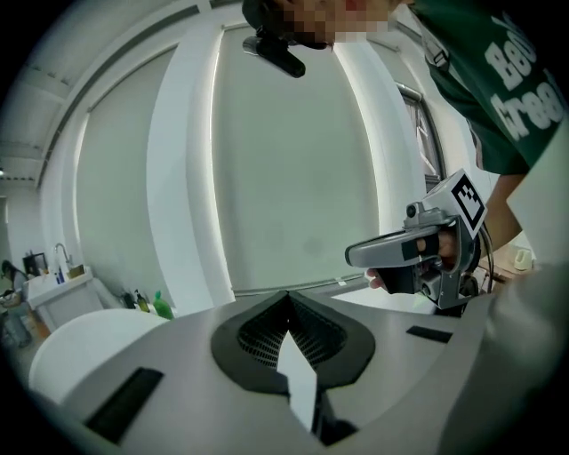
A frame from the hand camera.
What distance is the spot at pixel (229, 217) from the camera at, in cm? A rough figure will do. 55 cm.
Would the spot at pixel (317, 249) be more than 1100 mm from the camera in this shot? No.
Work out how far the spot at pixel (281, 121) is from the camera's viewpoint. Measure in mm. 504 mm.
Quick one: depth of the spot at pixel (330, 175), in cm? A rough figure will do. 54 cm.
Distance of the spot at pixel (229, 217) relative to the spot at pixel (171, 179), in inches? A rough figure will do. 11 in.
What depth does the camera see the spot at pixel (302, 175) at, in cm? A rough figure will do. 54 cm.
